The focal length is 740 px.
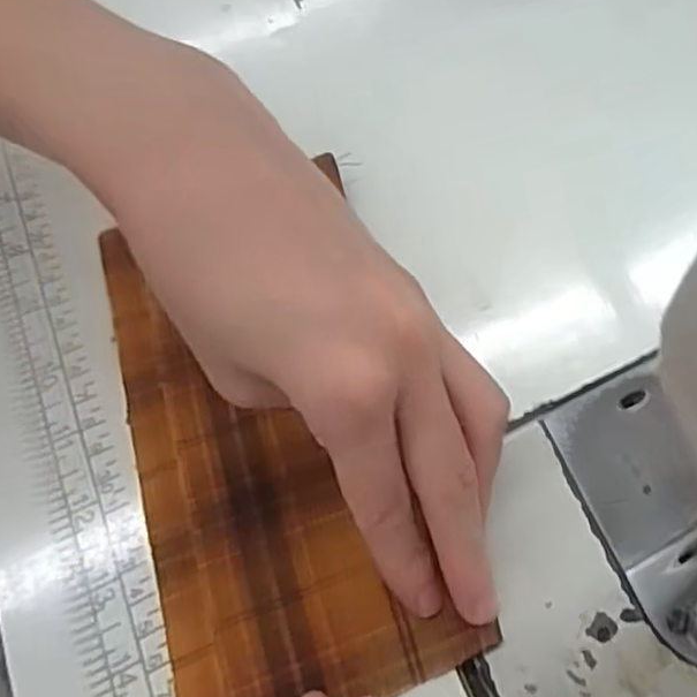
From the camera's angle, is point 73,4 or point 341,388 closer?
point 341,388

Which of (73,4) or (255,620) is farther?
(255,620)

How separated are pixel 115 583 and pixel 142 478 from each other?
3.1 cm

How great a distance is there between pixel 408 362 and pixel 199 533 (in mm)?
104

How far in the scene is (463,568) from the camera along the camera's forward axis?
0.22m

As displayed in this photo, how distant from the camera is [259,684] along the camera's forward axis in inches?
9.48

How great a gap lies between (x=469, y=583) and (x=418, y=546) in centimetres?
1.8

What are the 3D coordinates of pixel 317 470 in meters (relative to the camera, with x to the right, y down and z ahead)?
(-0.007, 0.038, 0.258)

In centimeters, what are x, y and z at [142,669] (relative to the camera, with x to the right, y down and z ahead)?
(-5.4, 9.0, 25.0)

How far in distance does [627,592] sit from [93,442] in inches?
7.05

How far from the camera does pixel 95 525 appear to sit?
0.883 ft

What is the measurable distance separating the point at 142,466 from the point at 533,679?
5.53 inches

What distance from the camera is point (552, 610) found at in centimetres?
23.0

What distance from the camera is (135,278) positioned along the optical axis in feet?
0.97

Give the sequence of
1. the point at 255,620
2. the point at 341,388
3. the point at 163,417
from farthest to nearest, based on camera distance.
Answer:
the point at 163,417
the point at 255,620
the point at 341,388

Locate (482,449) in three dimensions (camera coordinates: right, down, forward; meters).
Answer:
(0.041, 0.029, 0.219)

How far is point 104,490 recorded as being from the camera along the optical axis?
0.894 feet

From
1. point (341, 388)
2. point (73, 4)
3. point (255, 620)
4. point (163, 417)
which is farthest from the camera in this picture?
point (163, 417)

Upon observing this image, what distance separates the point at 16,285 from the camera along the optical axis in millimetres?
306

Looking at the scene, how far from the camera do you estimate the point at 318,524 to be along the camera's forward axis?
0.829 ft

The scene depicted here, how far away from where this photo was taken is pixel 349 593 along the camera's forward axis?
24.5 cm

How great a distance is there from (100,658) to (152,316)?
0.11m
